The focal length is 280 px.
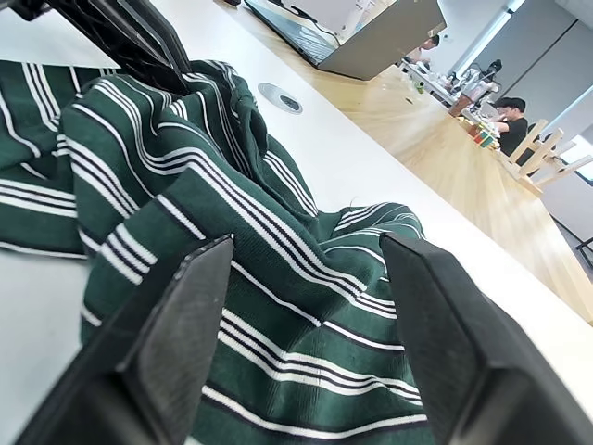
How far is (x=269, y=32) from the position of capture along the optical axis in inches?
22.50

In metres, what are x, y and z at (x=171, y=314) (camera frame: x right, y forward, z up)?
(-0.028, 0.062, -0.017)

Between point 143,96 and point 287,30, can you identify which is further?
point 287,30

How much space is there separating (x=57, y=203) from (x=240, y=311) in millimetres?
87

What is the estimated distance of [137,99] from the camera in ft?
0.49

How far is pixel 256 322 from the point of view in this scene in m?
0.12

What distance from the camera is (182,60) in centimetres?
18.4

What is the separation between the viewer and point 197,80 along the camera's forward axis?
0.633 ft

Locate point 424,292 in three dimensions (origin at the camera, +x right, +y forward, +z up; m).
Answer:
(0.030, 0.069, -0.014)

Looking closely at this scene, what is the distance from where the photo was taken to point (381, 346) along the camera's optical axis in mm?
146

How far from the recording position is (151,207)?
107 millimetres

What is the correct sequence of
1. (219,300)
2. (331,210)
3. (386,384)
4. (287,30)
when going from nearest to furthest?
1. (219,300)
2. (386,384)
3. (331,210)
4. (287,30)

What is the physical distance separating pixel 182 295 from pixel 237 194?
6.1cm

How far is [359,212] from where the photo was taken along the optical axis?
220 mm

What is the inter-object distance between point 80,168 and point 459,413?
15.1cm

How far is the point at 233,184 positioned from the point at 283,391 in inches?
3.38

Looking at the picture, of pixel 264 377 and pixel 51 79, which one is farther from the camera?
pixel 51 79

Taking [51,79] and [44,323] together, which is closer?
[44,323]

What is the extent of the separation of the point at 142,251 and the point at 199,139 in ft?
0.19

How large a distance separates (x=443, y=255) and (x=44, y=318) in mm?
134

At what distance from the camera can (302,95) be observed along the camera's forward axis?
0.40 metres

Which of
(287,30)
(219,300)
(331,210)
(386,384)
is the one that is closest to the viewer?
(219,300)

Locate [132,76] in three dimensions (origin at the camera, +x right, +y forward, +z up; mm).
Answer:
(-106, 178, 101)
